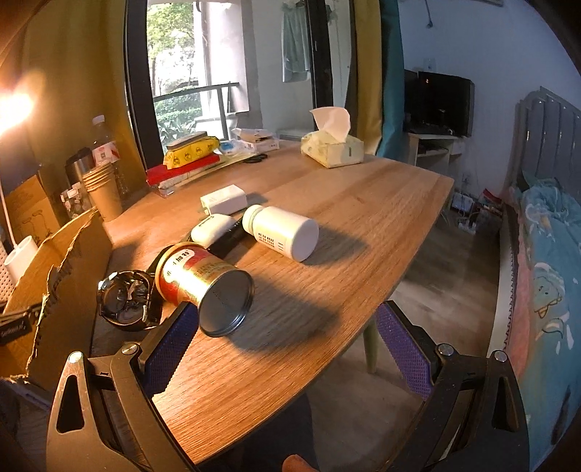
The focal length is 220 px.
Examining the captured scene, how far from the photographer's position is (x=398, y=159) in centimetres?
94.3

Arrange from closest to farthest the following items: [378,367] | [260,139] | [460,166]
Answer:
1. [260,139]
2. [378,367]
3. [460,166]

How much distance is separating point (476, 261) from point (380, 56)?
133.7cm

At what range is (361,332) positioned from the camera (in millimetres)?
158

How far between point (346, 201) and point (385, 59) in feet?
2.99

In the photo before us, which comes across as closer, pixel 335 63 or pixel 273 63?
pixel 335 63

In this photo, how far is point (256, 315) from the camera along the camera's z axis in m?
0.17

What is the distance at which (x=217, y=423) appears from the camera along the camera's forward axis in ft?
0.33

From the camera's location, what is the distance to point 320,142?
1.372ft

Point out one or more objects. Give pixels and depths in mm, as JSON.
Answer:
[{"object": "watch", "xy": [127, 298], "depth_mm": 174}, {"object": "wooden bench", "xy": [363, 203], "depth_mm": 299}, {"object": "white bottle", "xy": [280, 232], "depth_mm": 203}, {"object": "tipped can", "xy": [203, 283], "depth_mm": 133}]

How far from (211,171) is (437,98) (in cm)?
164.1

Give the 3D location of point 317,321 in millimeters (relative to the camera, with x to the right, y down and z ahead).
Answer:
(24, 65, 163)

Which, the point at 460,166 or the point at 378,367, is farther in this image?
the point at 460,166

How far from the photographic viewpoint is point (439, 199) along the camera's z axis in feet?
0.96

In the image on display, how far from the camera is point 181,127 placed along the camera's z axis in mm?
2193

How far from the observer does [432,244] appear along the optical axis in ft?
4.17

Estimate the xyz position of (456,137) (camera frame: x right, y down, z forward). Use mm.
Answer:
(1071, -629, 1002)

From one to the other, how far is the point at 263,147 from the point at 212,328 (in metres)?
0.51
